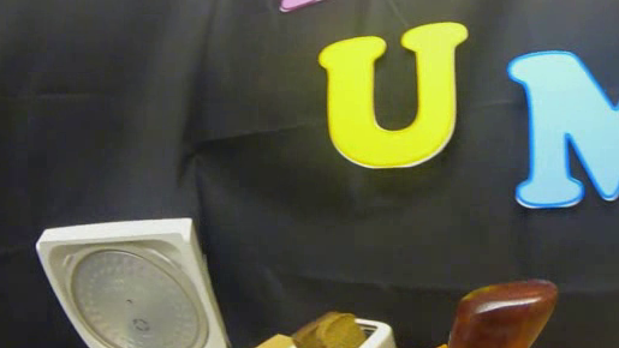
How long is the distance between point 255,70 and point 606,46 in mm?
819

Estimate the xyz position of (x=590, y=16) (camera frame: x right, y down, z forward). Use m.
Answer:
(0.460, -0.335, 0.495)

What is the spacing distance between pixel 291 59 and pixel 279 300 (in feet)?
2.163

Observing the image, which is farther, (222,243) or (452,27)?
(222,243)

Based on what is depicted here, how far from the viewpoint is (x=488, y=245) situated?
61.5cm

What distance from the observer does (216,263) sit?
42.50 inches

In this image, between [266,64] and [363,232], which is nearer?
[363,232]

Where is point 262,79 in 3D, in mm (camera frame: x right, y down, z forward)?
(-134, -266, 971)

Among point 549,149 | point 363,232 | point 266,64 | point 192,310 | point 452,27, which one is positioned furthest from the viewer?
point 266,64

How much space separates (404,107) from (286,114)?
30.1 centimetres

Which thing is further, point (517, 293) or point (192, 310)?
point (192, 310)

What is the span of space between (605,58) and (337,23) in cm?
58.6

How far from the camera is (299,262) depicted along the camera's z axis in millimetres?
880

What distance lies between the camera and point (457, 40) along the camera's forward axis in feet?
2.152

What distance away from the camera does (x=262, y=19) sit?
100.2 cm

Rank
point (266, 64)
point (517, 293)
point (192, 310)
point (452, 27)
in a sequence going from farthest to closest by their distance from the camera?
point (266, 64) → point (452, 27) → point (192, 310) → point (517, 293)

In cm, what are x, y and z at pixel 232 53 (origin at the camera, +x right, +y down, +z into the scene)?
(-24.9, -38.0, 106.6)

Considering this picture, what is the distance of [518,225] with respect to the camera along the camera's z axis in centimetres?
58.1

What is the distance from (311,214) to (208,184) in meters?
0.393

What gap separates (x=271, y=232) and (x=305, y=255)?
0.117 metres

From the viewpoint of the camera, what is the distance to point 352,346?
0.513 metres

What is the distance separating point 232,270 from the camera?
103.7 cm

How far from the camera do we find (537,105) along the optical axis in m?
0.561
